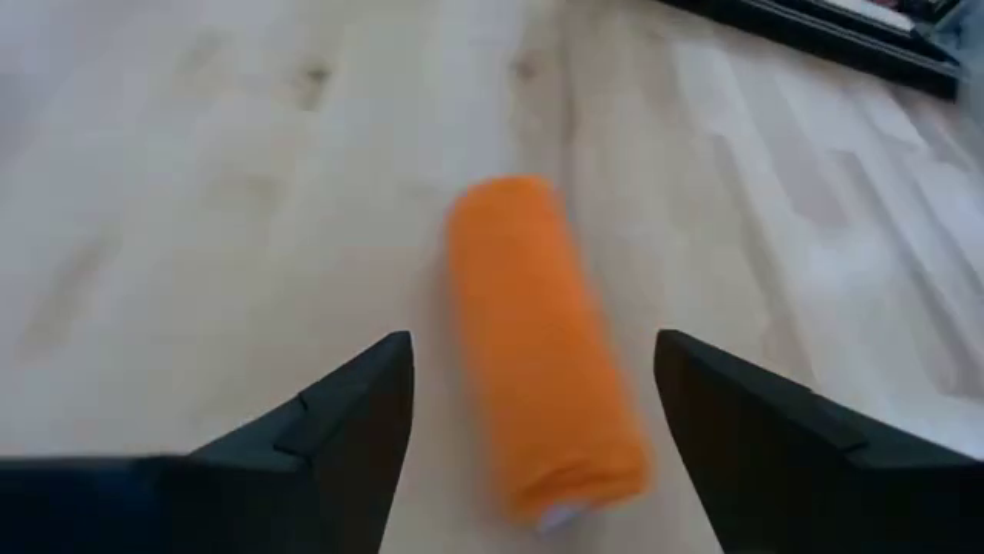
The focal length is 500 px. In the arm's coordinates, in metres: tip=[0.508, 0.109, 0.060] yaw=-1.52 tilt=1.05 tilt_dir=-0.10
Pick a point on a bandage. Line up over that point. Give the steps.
Bandage: at (541, 347)
Where the gripper would land: (495, 420)
Offset right in the image: about 0.011 m
Offset up in the image: about 0.018 m
Image right, in the arm's axes = (cos(yaw), sin(yaw)) = (cos(-1.52), sin(-1.52)) = (0.051, -0.999)
Image up, in the arm's axes = (-sin(yaw), cos(yaw)) = (0.999, 0.051)
Move = offset right * image right + offset up * image up = 0.011 * (0.051, -0.999) + 0.018 * (0.999, 0.051) = (0.019, -0.010) m
Goal = tip + move = (0.508, 0.109) + (0.019, -0.010) = (0.527, 0.099) m
Length of the move = sqrt(0.019^2 + (-0.010)^2) = 0.021 m
Lined up before moving (within 0.02 m)? 0.021 >= 0.02, so no
